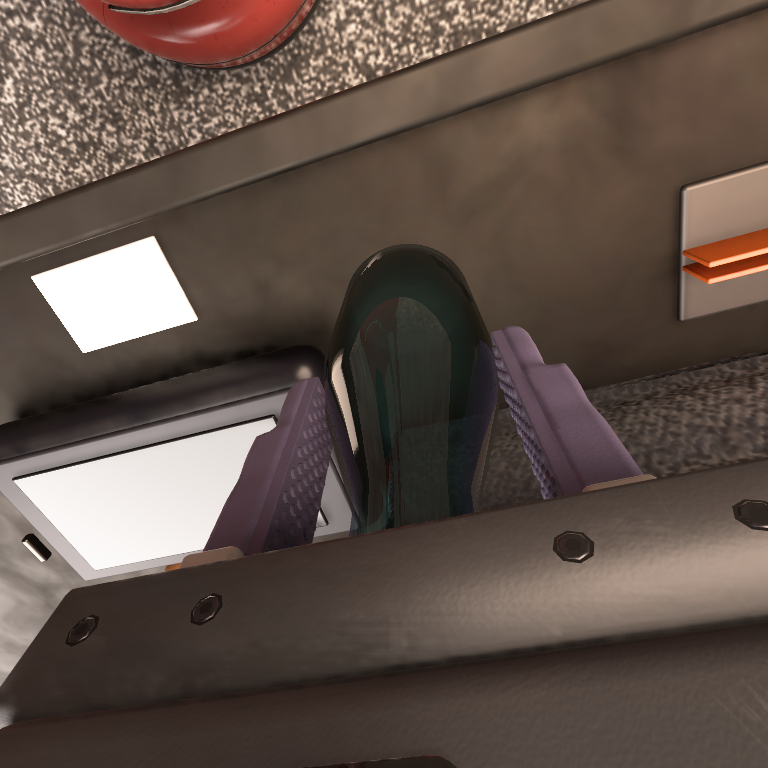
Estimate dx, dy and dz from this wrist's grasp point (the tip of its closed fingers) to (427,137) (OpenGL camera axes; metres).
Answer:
(0.014, 0.125, -0.080)

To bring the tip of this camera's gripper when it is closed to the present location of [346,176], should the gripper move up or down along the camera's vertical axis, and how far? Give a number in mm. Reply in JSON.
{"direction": "up", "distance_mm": 110}

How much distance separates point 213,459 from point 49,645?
0.739ft

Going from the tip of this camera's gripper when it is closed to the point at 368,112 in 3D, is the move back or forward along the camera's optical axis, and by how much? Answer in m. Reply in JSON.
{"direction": "forward", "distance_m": 0.062}

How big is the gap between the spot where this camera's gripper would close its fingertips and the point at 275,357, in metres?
0.141

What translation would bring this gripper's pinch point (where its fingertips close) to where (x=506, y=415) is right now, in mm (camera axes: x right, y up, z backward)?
(75, -23, -154)

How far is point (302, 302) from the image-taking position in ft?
0.915

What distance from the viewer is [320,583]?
0.203 ft

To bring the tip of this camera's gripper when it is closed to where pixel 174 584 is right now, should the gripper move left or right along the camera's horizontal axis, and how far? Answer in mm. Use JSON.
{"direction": "left", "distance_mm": 41}

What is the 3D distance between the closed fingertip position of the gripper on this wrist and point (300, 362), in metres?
0.127

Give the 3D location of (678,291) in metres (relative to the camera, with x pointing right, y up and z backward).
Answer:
(0.173, 0.054, -0.265)

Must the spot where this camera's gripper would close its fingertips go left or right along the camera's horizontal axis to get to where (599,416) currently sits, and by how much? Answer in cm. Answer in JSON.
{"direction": "right", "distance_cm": 3.6}

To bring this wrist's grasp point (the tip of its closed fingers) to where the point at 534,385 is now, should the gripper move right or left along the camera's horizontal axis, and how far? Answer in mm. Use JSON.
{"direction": "right", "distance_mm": 28}

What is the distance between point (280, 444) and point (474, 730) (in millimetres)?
88

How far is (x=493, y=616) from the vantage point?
5.1cm

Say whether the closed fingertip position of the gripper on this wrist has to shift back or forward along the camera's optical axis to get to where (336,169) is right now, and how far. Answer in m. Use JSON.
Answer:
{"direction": "forward", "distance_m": 0.089}

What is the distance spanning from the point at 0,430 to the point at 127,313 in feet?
0.414

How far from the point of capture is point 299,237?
0.851 ft

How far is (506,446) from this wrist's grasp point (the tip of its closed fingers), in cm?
15.2

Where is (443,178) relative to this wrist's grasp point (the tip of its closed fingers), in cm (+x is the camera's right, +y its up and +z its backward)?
(2.3, 10.8, -8.9)
